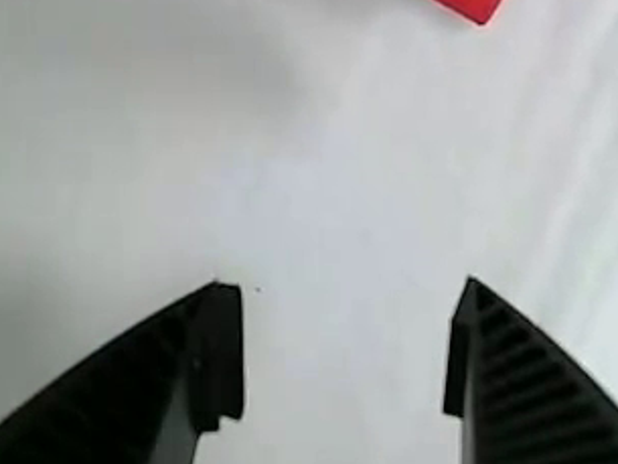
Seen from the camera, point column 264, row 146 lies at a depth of 16.7 centimetres.
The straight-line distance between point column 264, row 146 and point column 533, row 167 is 4.8 centimetres.
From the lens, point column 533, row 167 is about 16.3 centimetres away.
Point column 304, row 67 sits 16.2 centimetres from the camera.
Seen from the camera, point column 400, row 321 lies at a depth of 17.3 centimetres.
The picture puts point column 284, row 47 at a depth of 16.1 centimetres.
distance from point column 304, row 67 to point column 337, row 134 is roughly 1.3 centimetres
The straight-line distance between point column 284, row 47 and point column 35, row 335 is 7.5 centimetres.
